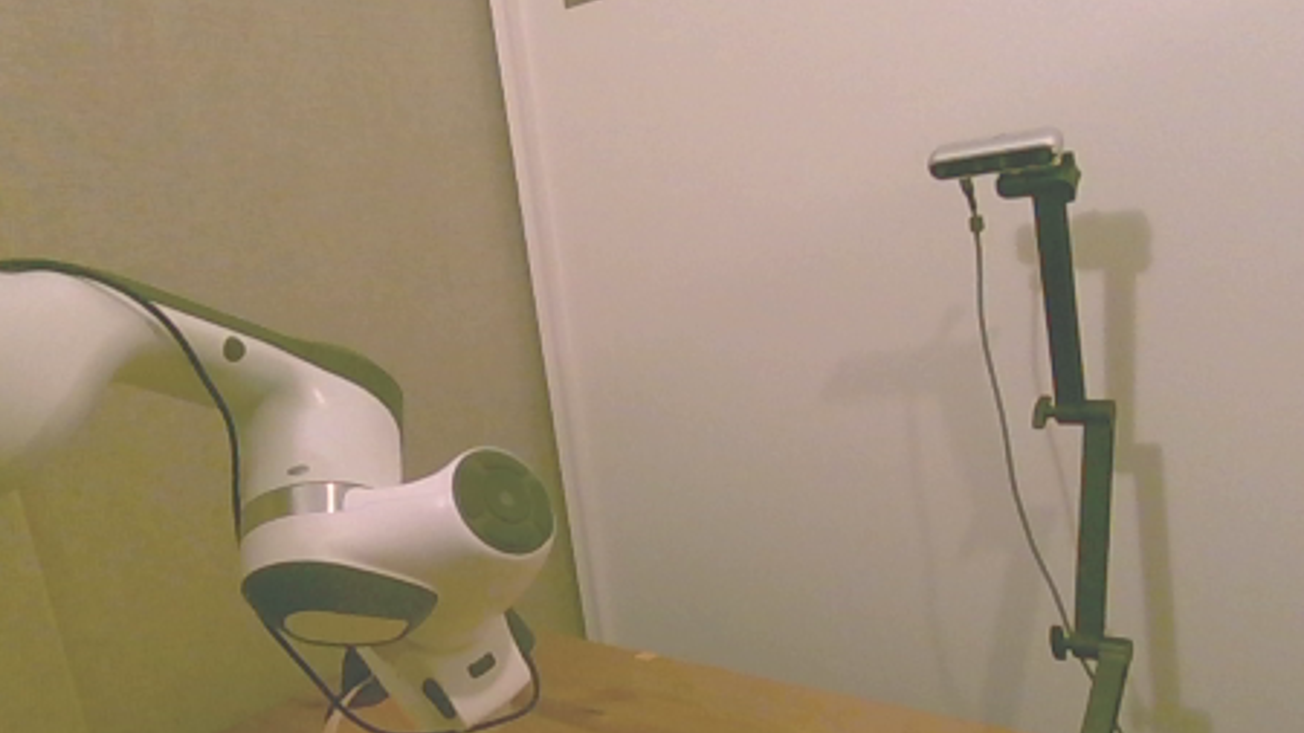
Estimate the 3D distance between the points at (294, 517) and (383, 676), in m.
0.228
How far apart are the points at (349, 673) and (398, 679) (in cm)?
8.6
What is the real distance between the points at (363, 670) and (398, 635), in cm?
20.0
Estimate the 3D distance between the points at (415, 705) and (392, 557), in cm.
20.9
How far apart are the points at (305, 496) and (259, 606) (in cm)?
6.9
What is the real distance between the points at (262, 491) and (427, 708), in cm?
22.7
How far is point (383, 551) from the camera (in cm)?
63.5
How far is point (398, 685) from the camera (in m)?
0.815
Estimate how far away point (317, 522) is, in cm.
62.9
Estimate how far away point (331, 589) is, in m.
0.626
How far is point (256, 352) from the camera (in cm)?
64.2
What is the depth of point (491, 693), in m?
0.761
